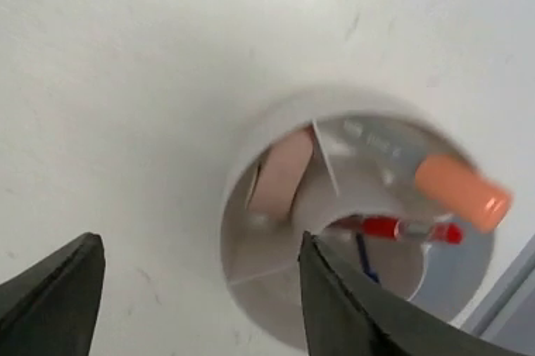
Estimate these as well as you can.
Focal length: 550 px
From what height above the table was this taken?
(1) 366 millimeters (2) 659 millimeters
(1)
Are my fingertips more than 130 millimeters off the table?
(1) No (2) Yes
(2)
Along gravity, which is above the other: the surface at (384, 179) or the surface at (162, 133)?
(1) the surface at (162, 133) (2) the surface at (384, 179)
(2)
